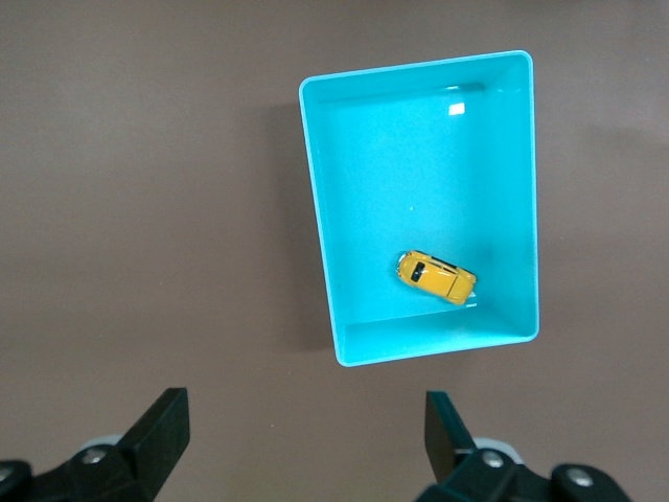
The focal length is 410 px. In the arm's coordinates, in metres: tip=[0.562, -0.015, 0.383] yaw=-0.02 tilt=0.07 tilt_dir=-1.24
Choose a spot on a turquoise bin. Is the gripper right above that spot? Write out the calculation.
Turquoise bin: pixel (421, 146)
Spot straight below the gripper: (318, 244)
Gap right in the image ≈ 0.136 m
Gap up in the image ≈ 0.126 m
Image right, in the arm's axes = (cos(yaw), sin(yaw)) = (cos(-0.02), sin(-0.02)) = (1.000, -0.020)
Image up, in the arm's axes = (-sin(yaw), cos(yaw)) = (0.020, 1.000)
Move = gap right × image right + gap up × image up = 0.136 × (1.000, -0.020) + 0.126 × (0.020, 1.000) = (0.139, 0.123) m
New position = tip + move = (0.562, -0.015) + (0.139, 0.123) = (0.701, 0.108) m
Length of the move = √(0.139² + 0.123²) = 0.186 m
Lined up (within 0.02 m)? 0.186 ≥ 0.02, so no
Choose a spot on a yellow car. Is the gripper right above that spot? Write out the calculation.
Yellow car: pixel (425, 272)
Spot straight below the gripper: (318, 244)
Gap right in the image ≈ 0.138 m
Gap up in the image ≈ -0.033 m
Image right, in the arm's axes = (cos(yaw), sin(yaw)) = (cos(-0.02), sin(-0.02)) = (1.000, -0.020)
Image up, in the arm's axes = (-sin(yaw), cos(yaw)) = (0.020, 1.000)
Move = gap right × image right + gap up × image up = 0.138 × (1.000, -0.020) + (-0.033) × (0.020, 1.000) = (0.137, -0.036) m
New position = tip + move = (0.562, -0.015) + (0.137, -0.036) = (0.699, -0.051) m
Length of the move = √(0.137² + (-0.036)²) = 0.142 m
Lined up (within 0.02 m)? 0.142 ≥ 0.02, so no
